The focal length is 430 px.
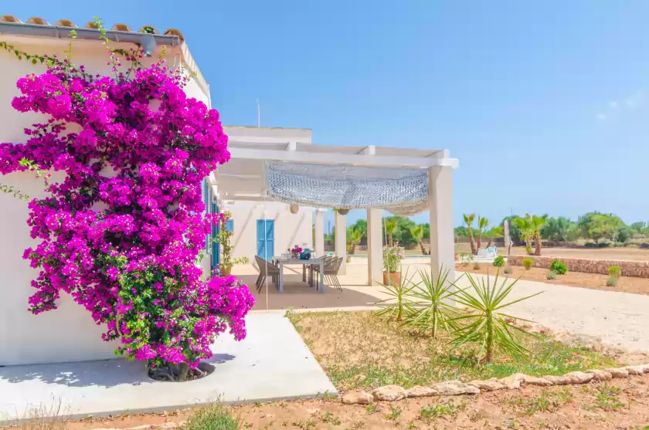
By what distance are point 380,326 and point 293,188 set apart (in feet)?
8.13

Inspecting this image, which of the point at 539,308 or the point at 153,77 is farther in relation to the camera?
the point at 539,308

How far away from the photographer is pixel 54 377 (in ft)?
12.1

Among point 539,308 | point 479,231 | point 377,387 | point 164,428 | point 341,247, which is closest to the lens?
point 164,428

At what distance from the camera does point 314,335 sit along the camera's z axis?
5.39 m

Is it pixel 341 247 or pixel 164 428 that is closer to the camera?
pixel 164 428

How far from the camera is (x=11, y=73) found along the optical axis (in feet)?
13.5

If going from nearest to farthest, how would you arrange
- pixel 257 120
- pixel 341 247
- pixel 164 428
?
pixel 164 428
pixel 257 120
pixel 341 247

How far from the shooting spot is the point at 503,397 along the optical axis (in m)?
3.33

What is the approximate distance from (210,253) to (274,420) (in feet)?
20.3

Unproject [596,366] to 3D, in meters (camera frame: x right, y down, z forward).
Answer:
(2.74, 1.52, 4.33)

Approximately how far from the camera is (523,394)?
3430mm

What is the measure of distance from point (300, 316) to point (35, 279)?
11.2ft

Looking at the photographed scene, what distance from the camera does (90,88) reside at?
3885mm

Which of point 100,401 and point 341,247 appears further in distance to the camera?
point 341,247

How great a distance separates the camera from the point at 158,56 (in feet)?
14.0

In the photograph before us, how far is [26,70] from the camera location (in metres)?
4.12

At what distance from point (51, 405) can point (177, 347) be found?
0.90 metres

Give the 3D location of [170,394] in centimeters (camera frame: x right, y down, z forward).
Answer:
(-117, 137, 327)

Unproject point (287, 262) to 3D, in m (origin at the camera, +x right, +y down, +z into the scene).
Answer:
(-0.79, 1.04, 9.31)

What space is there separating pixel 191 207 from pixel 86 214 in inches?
34.3

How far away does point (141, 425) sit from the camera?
9.13 feet

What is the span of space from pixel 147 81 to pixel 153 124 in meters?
0.39
